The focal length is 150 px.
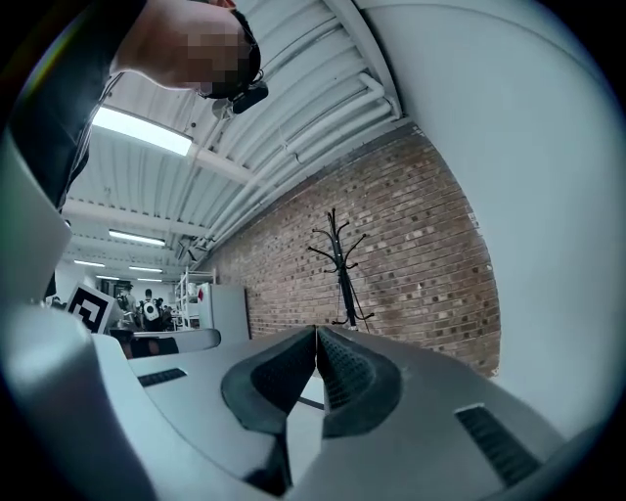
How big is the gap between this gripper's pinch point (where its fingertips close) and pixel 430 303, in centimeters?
109.2

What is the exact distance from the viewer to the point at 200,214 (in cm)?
239.3

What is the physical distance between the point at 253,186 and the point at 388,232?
1520mm

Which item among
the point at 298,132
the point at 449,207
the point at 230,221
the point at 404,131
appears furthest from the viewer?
the point at 230,221

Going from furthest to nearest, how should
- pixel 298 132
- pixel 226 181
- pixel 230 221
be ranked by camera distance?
1. pixel 230 221
2. pixel 226 181
3. pixel 298 132

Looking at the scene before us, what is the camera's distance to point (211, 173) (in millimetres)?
1644

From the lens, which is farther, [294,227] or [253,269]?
[253,269]

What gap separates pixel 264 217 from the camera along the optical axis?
204.4 cm

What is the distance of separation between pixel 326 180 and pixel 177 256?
4.43 m

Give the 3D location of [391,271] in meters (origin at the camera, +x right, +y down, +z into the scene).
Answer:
(0.559, 0.140, 1.003)

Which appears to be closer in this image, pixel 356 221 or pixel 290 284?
pixel 356 221

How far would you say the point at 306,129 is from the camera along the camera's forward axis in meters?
1.34

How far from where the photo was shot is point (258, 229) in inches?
82.30

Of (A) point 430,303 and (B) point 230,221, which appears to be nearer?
(A) point 430,303

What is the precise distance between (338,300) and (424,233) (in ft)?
2.79

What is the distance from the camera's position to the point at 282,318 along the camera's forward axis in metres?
1.57

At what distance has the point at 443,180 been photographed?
83.3 cm

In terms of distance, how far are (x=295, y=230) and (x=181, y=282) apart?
323.1 cm

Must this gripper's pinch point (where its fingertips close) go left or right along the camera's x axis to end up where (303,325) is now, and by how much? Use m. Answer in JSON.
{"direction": "left", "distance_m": 0.106}

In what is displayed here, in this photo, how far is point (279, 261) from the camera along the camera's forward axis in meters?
1.71

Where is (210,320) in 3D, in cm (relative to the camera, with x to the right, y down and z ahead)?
(-126.7, 82.9, 148.7)

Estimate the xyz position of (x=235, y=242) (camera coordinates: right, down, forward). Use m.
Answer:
(-1.464, -0.187, 2.517)

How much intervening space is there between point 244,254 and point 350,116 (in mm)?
2270

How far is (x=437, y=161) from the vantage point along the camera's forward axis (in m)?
0.86

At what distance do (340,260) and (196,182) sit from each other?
2305mm

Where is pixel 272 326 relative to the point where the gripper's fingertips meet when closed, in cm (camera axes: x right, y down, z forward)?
(-51.1, 84.6, 154.4)

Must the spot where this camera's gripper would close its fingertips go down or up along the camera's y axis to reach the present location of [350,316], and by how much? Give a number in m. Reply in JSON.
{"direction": "down", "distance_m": 0.334}
